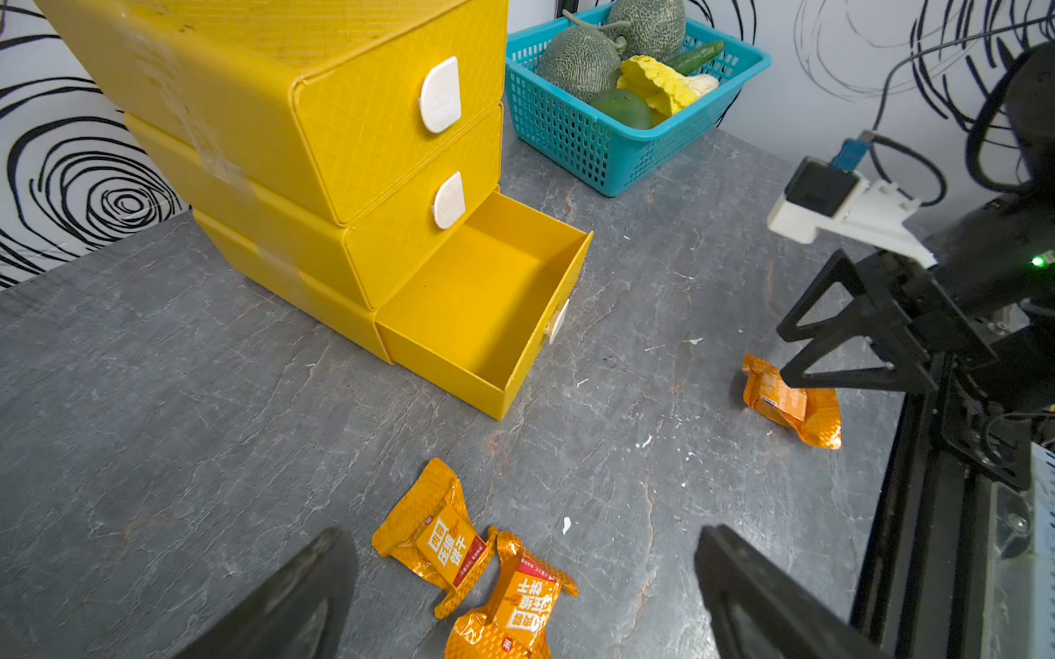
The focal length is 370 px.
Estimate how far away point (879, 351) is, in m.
0.243
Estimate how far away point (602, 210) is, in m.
0.485
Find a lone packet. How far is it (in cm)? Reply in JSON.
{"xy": [794, 407], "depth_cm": 33.2}
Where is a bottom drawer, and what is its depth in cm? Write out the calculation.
Pixel: (485, 307)
Opposite edges: (431, 381), (524, 205)
Apparent size = sqrt((524 - 431)^2 + (381 - 205)^2) = 199 px
True size ≈ 19.4 cm
Distance from the camera = focal length * true size / apparent size = 370 * 19.4 / 199 = 36.1 cm
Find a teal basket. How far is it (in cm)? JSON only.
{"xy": [600, 149], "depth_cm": 44.8}
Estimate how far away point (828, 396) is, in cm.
33.4
